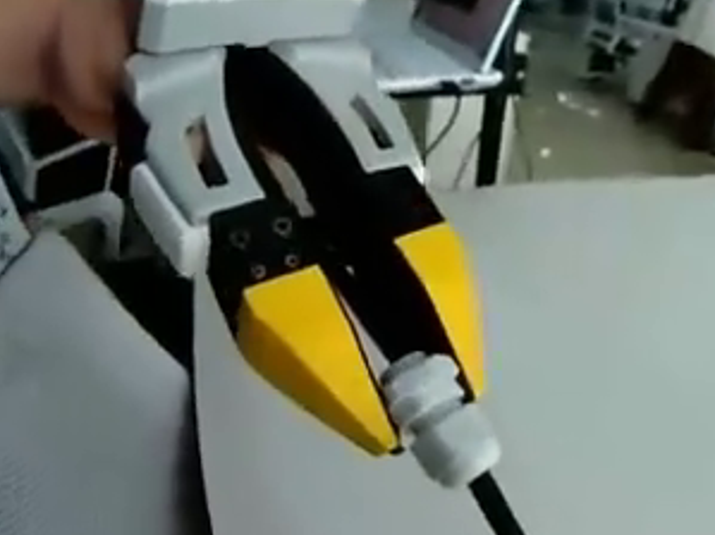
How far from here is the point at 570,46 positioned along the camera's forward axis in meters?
4.235

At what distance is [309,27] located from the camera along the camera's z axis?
0.547ft

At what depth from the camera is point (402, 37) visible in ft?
2.384

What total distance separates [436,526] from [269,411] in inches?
5.67

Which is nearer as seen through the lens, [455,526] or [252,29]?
[252,29]

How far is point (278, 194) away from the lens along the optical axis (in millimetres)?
143

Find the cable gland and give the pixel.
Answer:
(434, 411)

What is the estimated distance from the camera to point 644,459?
0.948 feet

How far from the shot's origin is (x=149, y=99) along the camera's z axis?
0.473ft

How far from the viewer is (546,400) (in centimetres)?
34.3

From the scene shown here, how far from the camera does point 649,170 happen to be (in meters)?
2.447

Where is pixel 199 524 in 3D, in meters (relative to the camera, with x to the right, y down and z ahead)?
(-0.115, 0.158, 0.292)

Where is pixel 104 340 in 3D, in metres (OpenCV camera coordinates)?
(-0.179, 0.041, 0.317)

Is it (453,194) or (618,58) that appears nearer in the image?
(453,194)

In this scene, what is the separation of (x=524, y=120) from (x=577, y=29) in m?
2.282

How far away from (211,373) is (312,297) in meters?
0.287

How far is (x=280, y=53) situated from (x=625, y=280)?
429 mm

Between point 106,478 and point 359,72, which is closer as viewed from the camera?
point 359,72
